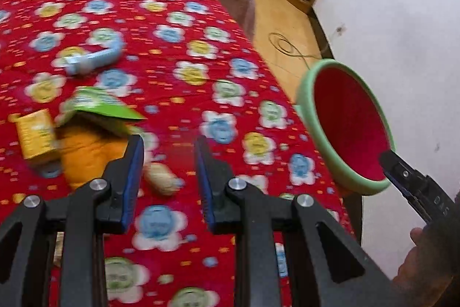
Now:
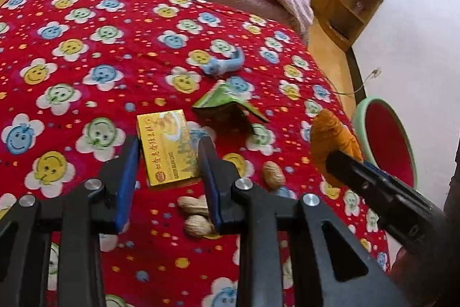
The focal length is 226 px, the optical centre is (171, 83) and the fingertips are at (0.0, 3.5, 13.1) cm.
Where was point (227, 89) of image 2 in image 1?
[81, 95]
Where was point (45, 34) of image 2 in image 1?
out of view
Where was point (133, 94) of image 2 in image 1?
out of view
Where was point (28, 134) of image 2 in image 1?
out of view
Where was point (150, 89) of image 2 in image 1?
[7, 105]
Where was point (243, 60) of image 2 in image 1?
[124, 48]
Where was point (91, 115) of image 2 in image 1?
out of view
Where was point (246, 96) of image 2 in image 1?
[121, 93]
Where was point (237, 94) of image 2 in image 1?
[107, 93]
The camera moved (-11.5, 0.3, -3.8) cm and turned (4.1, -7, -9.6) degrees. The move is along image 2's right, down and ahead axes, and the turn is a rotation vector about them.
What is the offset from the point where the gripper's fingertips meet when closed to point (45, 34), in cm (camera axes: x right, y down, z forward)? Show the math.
Same point in image 1: out of view, so can't triangulate
Depth ≈ 24.9 cm
Right of the camera ≈ -16.0 cm
Down from the camera ≈ -6.3 cm
From the fingertips = (right, down, depth) - fingertips = (-16.0, -6.3, 24.9) - (0.0, 3.5, 13.1) = (-16.0, -9.8, 11.8) cm
Would closing now pinch that exact spot? no
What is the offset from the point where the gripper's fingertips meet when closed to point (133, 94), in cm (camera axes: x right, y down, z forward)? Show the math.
Same point in image 1: out of view, so can't triangulate
Depth ≈ 22.1 cm
Right of the camera = (x - centre x) × depth / focal length = (133 - 171) × 22.1 / 226 = -3.7 cm
Down from the camera = (y - centre y) × depth / focal length = (94 - 83) × 22.1 / 226 = 1.1 cm
From the fingertips = (right, down, depth) - fingertips = (-3.7, 1.1, 22.1) - (0.0, 3.5, 13.1) = (-3.7, -2.4, 9.0) cm
Would closing now pinch that exact spot? no
